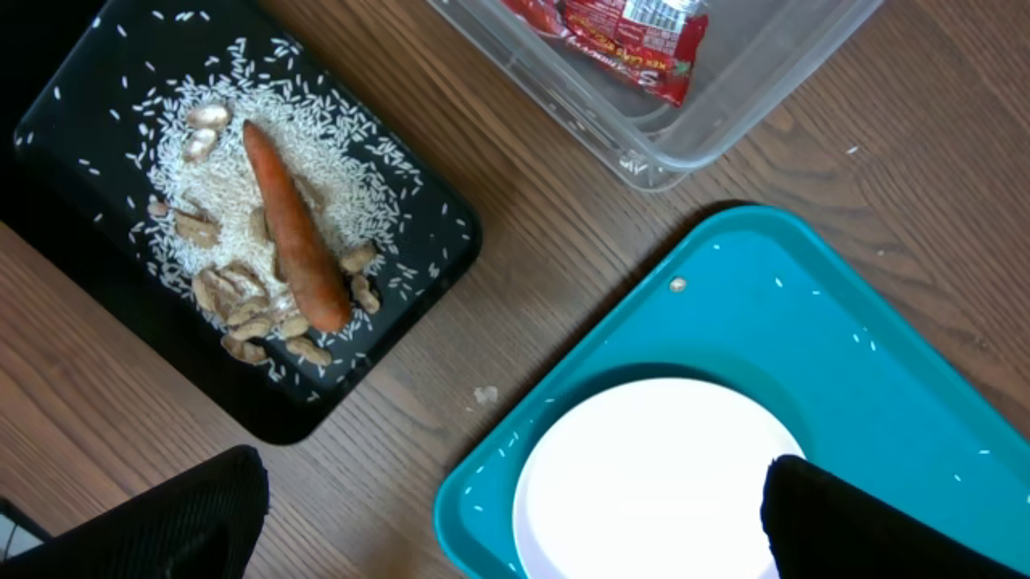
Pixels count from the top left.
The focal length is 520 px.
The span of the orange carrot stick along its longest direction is 13.2 cm.
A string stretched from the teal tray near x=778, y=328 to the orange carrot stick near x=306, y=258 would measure 28.4 cm.
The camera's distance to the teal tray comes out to 31.8 cm.
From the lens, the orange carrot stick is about 30.0 cm away.
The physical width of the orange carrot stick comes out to 2.3 cm.
